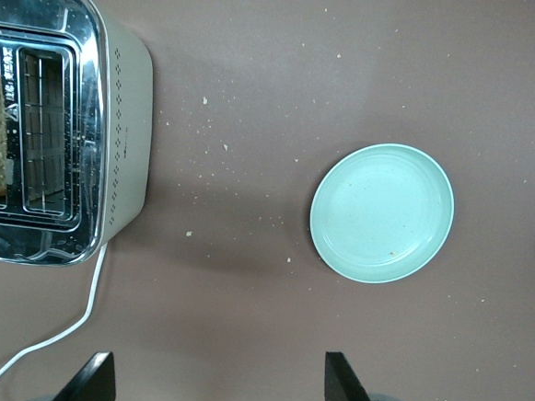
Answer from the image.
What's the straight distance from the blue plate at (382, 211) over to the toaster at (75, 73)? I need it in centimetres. 41 cm
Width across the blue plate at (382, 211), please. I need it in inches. 8 in
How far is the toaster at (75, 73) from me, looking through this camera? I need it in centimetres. 29 cm
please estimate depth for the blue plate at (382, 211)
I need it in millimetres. 505 mm
